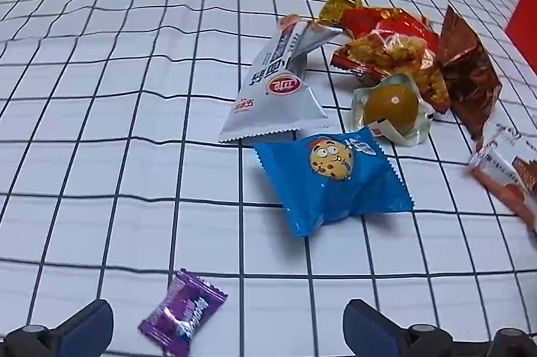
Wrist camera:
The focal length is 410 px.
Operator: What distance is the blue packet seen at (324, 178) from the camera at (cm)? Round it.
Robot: The blue packet seen at (324, 178) sits about 21 centimeters away.
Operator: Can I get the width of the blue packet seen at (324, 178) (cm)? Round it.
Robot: About 5 centimeters.
